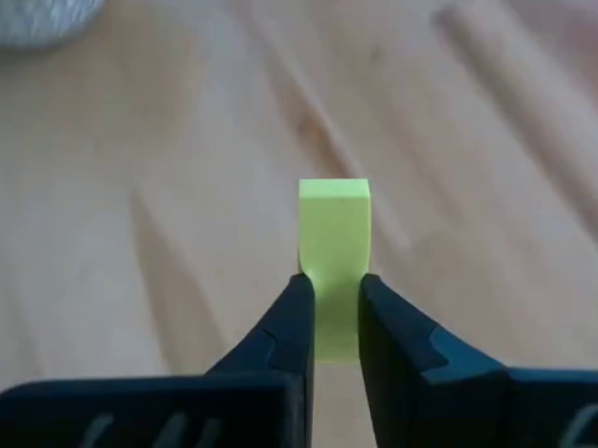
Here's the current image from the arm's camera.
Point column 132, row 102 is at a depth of 226 mm.
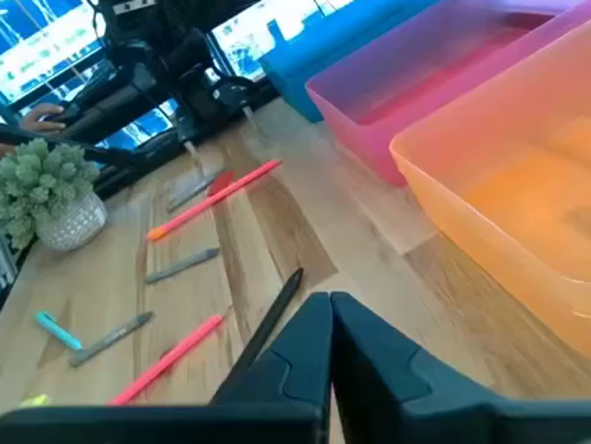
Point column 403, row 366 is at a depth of 68 mm.
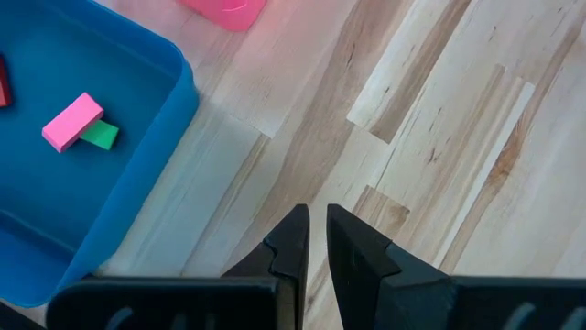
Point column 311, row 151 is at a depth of 251 mm.
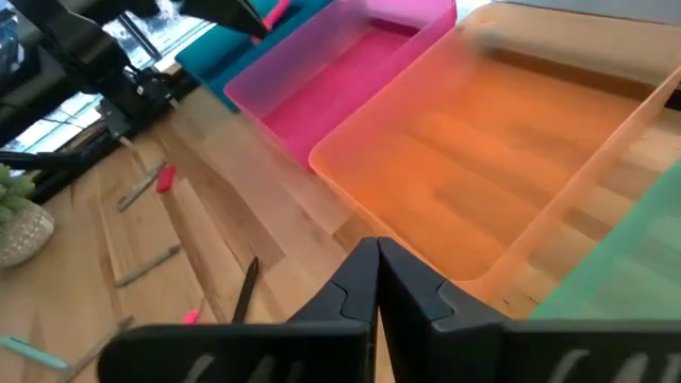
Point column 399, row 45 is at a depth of 490 mm.
